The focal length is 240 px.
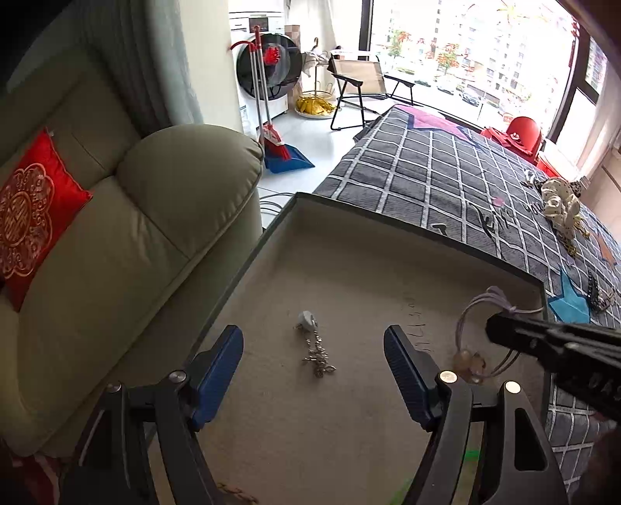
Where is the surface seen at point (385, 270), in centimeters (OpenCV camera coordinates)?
(5.1, 0.3, 16.3)

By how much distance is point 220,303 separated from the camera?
12.2 centimetres

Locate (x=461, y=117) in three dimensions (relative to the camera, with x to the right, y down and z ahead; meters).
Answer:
(1.268, -1.263, 1.463)

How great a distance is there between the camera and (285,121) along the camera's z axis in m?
1.56

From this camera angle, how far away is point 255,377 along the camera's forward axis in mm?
123

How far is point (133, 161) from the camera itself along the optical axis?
0.43 meters

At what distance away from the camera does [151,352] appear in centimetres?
35.4

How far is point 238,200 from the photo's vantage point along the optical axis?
0.38 metres

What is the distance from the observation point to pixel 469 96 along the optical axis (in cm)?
127.8

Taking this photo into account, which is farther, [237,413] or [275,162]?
[275,162]

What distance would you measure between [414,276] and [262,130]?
1.15 metres

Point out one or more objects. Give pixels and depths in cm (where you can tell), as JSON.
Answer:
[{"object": "red cushion", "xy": [31, 218]}, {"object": "beige sofa", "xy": [128, 241], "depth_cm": 29.2}]

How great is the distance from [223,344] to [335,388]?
0.223 feet

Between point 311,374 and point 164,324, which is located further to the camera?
point 164,324

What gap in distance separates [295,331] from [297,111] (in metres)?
2.02

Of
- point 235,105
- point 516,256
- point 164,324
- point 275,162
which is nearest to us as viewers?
point 516,256

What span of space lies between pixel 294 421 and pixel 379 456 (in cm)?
5.2

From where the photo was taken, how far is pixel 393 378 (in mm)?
123
